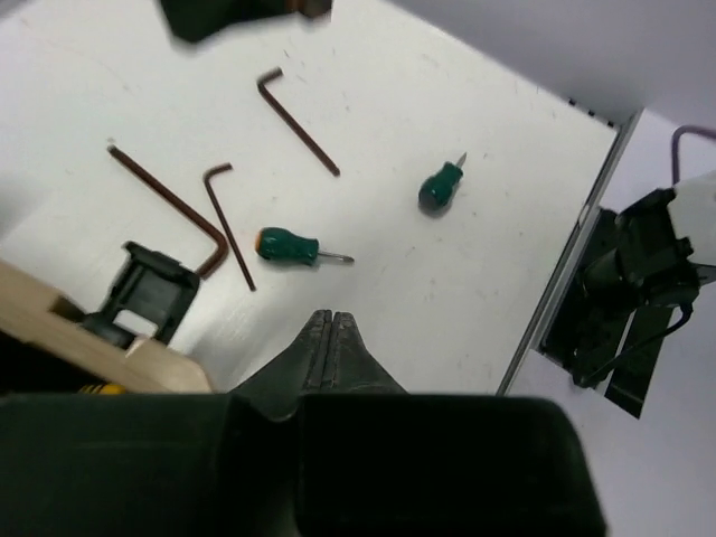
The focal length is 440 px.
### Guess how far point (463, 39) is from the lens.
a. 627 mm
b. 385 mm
a.

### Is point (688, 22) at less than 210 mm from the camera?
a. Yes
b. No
b.

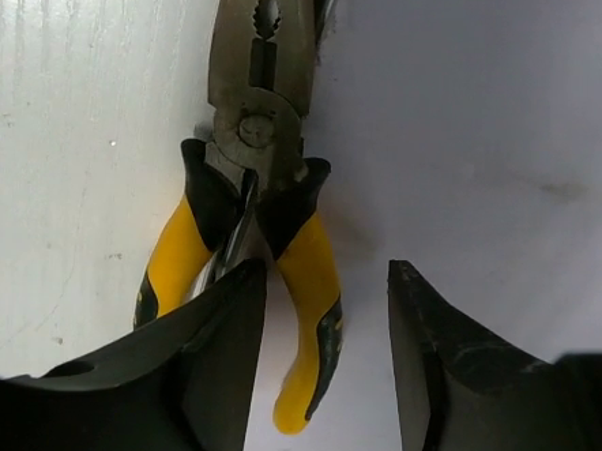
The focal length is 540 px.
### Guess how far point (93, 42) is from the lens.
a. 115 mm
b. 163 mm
a.

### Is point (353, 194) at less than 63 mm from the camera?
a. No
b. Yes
a.

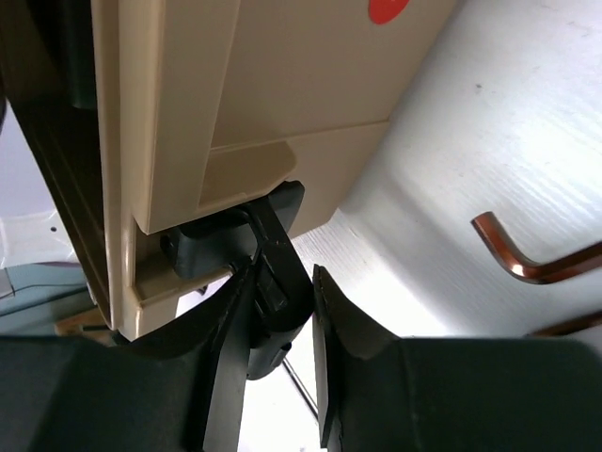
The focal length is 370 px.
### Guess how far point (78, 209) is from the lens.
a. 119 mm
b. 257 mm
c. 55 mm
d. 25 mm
b.

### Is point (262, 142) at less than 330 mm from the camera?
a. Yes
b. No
a.

